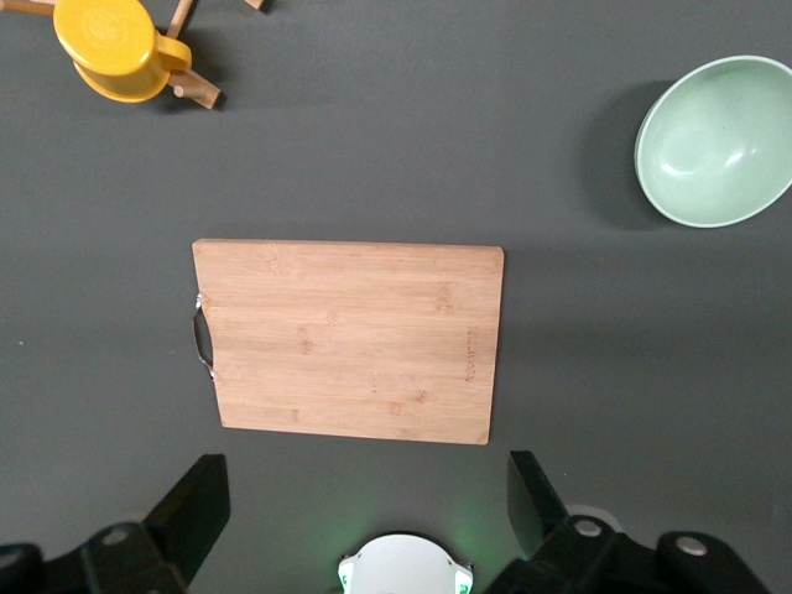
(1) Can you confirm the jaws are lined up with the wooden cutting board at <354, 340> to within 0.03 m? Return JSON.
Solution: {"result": false}
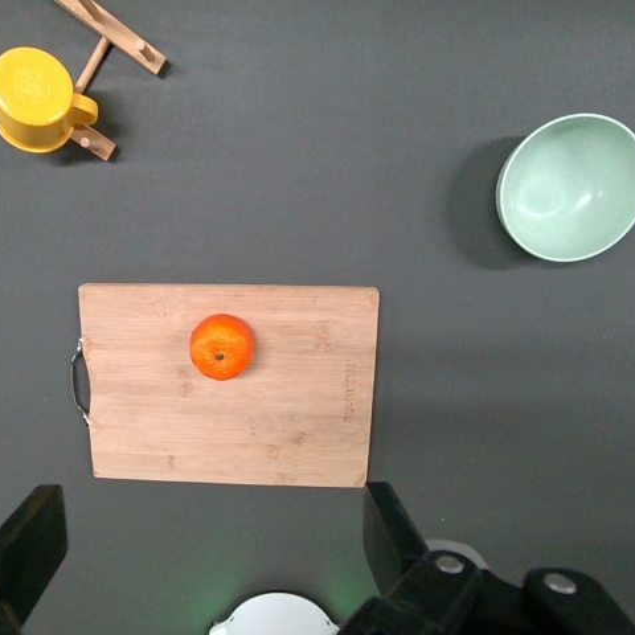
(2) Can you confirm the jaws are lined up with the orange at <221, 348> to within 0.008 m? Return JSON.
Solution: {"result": false}
